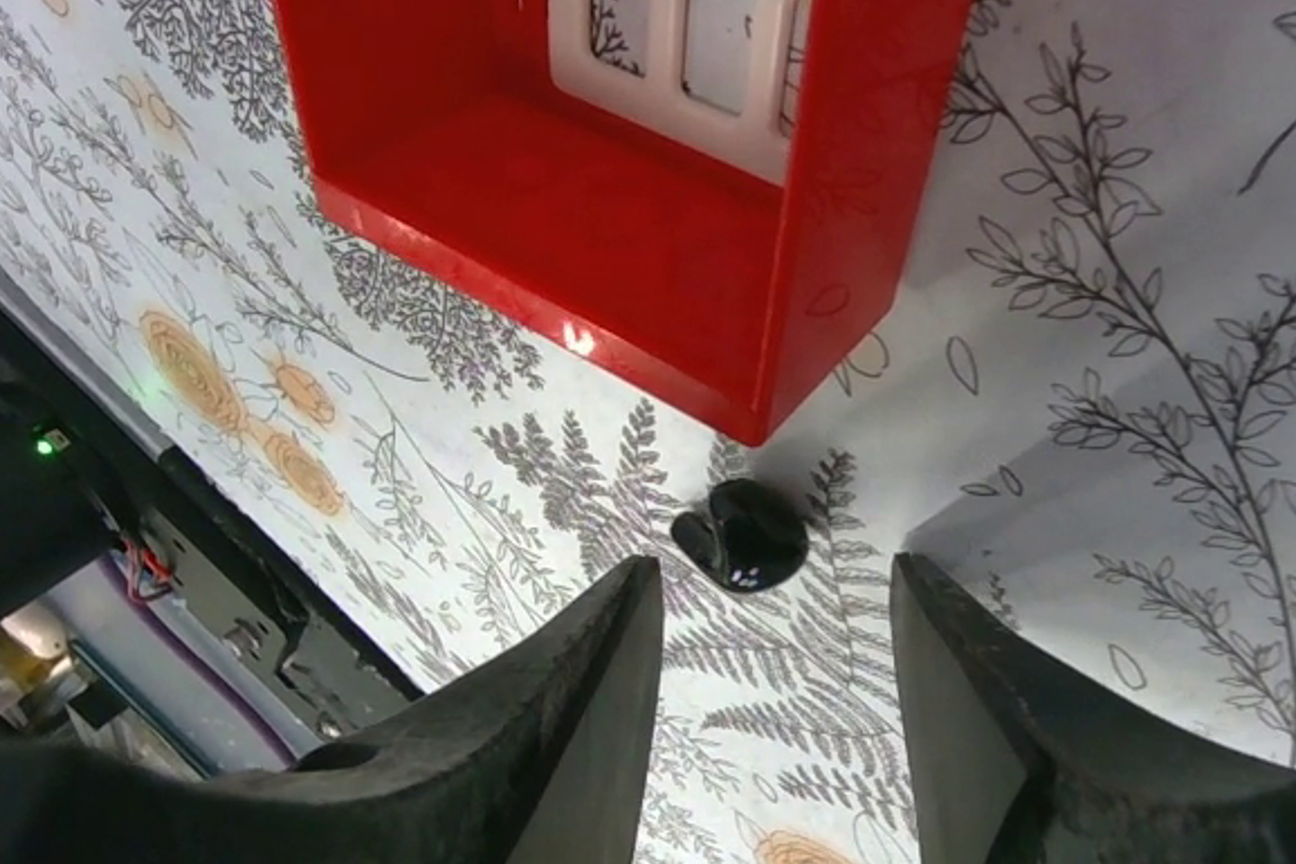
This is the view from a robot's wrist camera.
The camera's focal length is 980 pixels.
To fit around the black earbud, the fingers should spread 2 cm.
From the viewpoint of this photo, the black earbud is 15 cm away.
